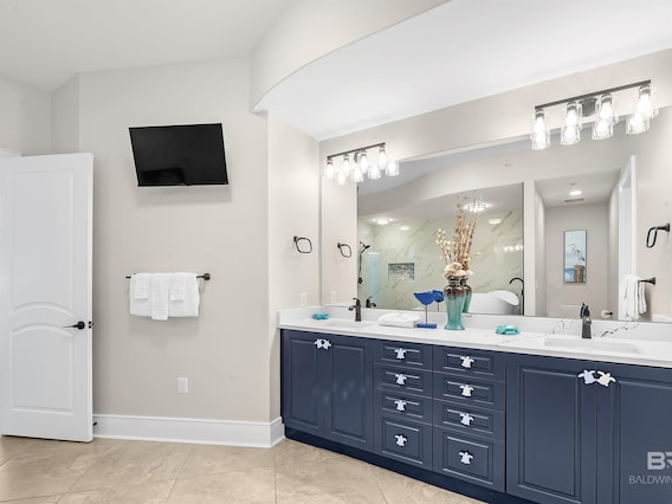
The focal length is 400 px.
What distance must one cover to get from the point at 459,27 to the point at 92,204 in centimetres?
289

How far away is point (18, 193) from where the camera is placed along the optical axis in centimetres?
322

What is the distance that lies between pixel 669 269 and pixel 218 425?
3.12 meters

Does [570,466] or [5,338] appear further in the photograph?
[5,338]

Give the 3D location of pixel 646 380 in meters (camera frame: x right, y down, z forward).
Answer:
(1.39, 0.58, 1.75)

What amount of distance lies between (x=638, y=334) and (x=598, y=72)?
1562mm

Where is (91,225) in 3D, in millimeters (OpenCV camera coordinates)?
(-1860, -203, 3105)

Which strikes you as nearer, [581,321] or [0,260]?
[581,321]

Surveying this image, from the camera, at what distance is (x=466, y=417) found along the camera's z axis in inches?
86.9

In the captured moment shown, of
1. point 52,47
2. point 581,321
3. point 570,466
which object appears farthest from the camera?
point 52,47

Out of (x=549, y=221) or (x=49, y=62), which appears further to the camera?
(x=49, y=62)

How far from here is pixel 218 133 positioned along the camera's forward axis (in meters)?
2.94

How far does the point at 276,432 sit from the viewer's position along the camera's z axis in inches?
120

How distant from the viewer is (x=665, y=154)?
219 centimetres

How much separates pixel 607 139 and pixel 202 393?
3.26 m

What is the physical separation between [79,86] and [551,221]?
373 cm

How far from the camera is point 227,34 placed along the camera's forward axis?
280cm

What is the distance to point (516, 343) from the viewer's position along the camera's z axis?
2141 millimetres

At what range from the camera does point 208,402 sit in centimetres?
308

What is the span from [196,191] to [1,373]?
210 cm

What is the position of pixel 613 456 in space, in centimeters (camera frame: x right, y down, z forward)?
(128, 94, 180)

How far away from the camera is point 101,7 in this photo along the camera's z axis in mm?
2530

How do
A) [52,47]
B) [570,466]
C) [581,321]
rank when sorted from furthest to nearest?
[52,47]
[581,321]
[570,466]
